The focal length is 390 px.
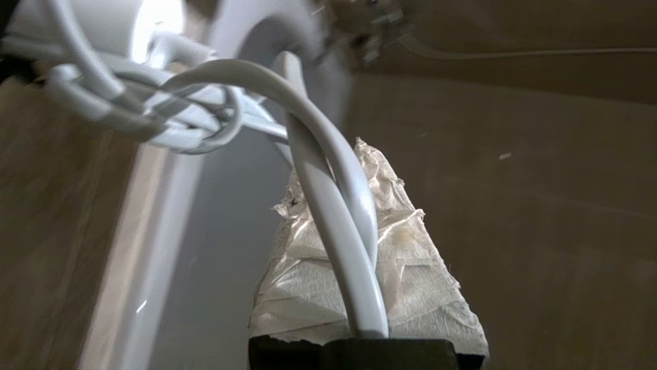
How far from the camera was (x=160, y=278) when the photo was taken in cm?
59.1

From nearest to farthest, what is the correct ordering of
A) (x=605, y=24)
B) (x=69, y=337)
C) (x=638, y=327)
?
1. (x=69, y=337)
2. (x=605, y=24)
3. (x=638, y=327)

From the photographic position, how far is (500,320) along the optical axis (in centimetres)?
112.3

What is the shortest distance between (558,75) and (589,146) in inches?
9.52

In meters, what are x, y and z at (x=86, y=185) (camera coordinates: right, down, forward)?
(-0.349, 0.000, 0.536)

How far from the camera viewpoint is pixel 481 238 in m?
1.164

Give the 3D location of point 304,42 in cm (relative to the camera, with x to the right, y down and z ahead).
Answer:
(-5.9, -34.1, 90.9)

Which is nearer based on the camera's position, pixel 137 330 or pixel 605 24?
pixel 137 330

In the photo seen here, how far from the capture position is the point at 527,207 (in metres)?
1.146

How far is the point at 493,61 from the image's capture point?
1.030 m

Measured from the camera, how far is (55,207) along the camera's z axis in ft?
1.788

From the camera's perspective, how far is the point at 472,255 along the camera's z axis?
3.813ft

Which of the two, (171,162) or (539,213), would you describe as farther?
(539,213)

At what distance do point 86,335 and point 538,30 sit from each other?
3.346 feet

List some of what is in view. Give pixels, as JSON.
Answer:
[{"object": "white hair dryer", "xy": [111, 9]}, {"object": "looped white cord", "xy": [338, 231]}]

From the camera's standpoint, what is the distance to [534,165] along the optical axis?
1.157 m

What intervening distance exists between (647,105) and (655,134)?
0.083 meters

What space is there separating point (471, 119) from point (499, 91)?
0.113m
